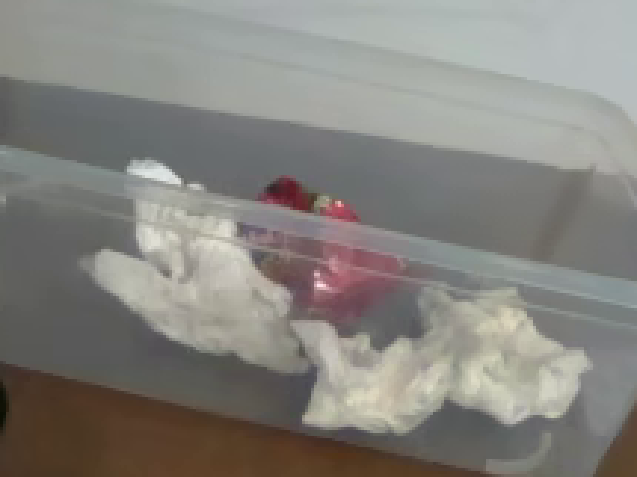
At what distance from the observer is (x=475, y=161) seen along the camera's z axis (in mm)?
472

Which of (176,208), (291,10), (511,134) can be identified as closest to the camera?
(176,208)

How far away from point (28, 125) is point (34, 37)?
0.149 ft

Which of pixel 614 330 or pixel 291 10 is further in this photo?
pixel 291 10

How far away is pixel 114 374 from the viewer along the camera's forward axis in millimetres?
355

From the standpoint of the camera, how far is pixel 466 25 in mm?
586

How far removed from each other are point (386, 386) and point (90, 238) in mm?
115

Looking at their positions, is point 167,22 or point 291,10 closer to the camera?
point 167,22

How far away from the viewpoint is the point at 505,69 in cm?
60.0

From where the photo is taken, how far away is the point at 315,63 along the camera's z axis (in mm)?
469

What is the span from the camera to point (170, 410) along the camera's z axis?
1.186 ft

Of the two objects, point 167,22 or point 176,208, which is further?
point 167,22

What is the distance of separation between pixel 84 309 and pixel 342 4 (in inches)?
11.95

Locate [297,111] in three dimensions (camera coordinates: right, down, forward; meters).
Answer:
(-0.011, -0.063, 0.474)

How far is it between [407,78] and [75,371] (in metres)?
0.214

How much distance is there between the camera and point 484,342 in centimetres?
32.4

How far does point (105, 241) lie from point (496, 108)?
217 mm

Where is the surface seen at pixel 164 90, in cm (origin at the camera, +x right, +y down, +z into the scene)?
(-7.7, -7.4, 47.5)

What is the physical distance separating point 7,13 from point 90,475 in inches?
9.84

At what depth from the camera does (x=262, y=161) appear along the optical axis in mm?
486

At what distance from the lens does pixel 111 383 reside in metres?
0.357

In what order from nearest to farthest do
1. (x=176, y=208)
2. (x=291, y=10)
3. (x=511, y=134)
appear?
(x=176, y=208) → (x=511, y=134) → (x=291, y=10)

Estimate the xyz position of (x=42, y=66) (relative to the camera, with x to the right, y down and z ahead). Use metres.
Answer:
(-0.139, -0.086, 0.473)
